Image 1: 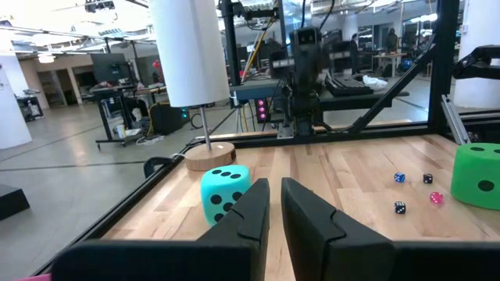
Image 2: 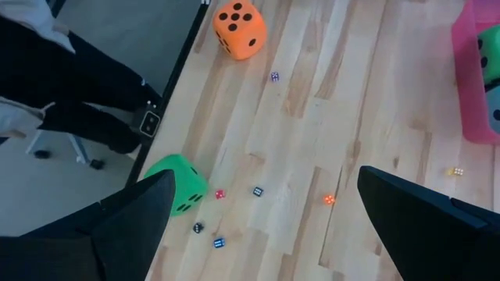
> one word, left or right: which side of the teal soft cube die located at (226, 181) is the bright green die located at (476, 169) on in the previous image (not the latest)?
right
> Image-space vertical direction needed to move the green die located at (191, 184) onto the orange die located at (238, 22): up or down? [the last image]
up
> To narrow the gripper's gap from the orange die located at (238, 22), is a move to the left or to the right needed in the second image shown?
left
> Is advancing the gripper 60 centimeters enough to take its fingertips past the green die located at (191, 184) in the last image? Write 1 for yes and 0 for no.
1
